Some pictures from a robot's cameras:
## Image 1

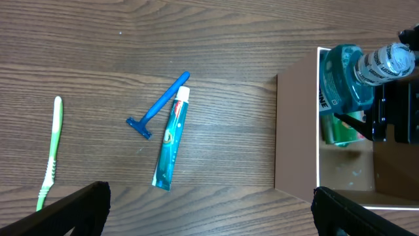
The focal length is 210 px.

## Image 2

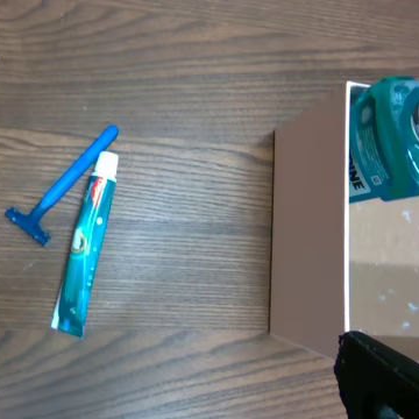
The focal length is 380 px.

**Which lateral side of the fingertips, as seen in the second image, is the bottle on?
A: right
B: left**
A

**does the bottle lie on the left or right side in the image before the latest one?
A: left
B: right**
B

